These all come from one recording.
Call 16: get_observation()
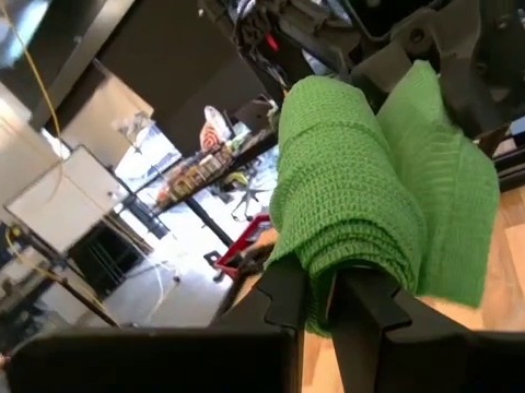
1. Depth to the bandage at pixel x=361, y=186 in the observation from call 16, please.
approx. 0.3 ft
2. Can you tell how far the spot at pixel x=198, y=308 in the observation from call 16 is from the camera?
approx. 9.6 ft
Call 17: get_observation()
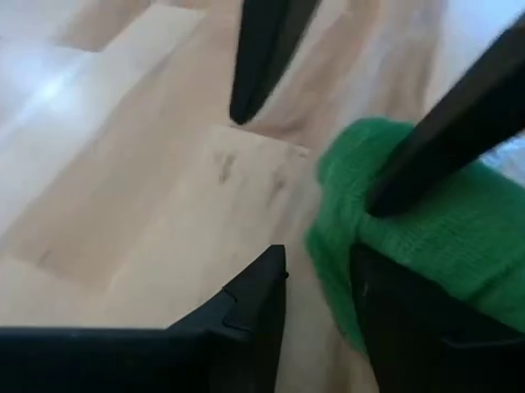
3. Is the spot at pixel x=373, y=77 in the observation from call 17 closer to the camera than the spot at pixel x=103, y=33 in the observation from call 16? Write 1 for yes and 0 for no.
1
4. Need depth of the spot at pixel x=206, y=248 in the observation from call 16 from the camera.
approx. 12.6 ft
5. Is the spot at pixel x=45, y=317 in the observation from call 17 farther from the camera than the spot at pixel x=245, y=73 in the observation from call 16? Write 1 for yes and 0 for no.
0
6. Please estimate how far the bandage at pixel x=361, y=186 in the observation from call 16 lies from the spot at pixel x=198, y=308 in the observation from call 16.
approx. 9.9 ft
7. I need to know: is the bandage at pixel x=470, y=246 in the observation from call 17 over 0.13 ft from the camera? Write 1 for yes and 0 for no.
1
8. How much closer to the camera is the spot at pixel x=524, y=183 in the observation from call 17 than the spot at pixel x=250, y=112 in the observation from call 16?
7.4 ft
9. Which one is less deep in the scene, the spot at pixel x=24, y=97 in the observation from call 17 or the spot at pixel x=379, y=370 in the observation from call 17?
the spot at pixel x=379, y=370 in the observation from call 17
